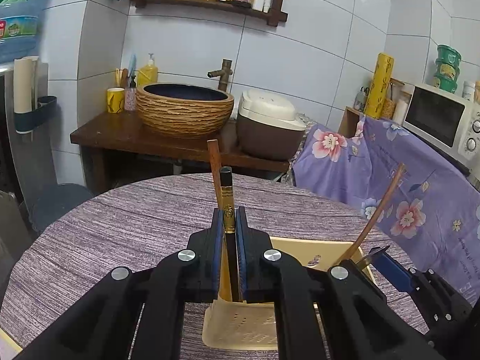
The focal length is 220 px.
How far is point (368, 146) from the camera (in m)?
0.912
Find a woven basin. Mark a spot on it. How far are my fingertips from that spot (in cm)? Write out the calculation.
Where the fingertips would meet: pixel (229, 215), depth ~ 13.1 cm
Woven basin: pixel (177, 109), depth ~ 65.3 cm
Ahead = object depth - fingertip depth = 65.3 - 13.1 = 52.2 cm
Right of the fingertips ~ -16.4 cm
Down from the fingertips ~ -19.1 cm
Straight-line distance = sqrt(ahead**2 + right**2 + down**2) = sqrt(52.2**2 + (-16.4)**2 + (-19.1)**2) = 58.0 cm
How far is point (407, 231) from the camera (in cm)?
54.5
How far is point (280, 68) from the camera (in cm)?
102.9
